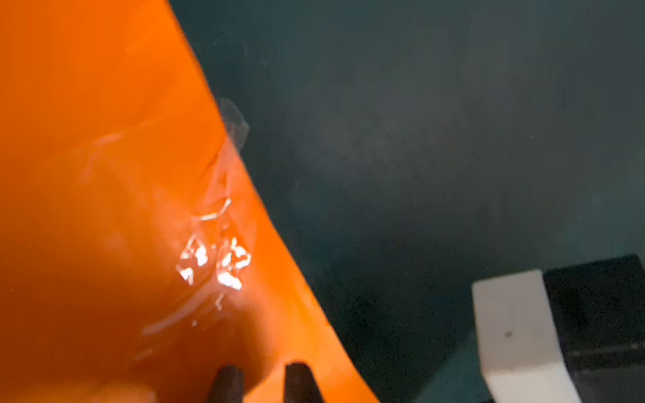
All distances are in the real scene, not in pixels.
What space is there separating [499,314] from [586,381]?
1.00 inches

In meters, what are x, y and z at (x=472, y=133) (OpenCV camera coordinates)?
(0.070, -0.032, 0.248)

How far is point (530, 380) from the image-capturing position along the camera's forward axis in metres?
0.15

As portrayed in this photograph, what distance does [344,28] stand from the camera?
0.18 metres

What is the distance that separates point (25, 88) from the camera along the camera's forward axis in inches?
2.53

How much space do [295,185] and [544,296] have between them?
0.08m

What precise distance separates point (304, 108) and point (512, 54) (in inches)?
5.30

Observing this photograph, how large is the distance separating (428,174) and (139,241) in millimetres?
164

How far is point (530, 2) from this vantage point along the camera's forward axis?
0.26 metres

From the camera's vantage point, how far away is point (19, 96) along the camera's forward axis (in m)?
0.06

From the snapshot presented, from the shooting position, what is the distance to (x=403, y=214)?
226 mm

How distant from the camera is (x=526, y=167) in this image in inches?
11.21

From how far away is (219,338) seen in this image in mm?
101

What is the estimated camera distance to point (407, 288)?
23.8 cm

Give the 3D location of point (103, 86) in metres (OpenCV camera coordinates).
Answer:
(-0.034, -0.016, 0.072)

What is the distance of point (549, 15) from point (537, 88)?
0.123 feet

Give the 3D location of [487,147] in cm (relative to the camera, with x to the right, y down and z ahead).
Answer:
(7.9, -2.7, 25.8)
